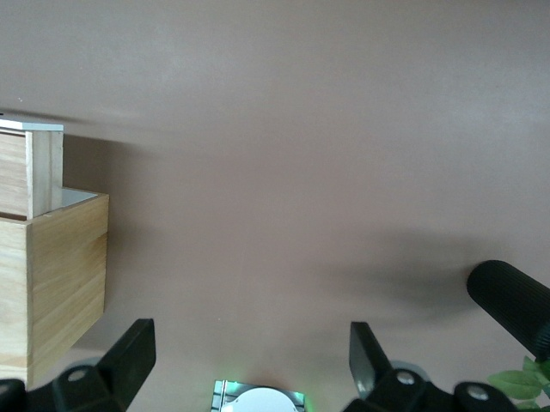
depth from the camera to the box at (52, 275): 487 mm.
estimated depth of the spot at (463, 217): 615 mm.
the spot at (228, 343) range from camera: 689 mm.
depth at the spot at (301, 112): 577 mm.
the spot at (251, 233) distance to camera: 631 mm.
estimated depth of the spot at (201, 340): 689 mm.
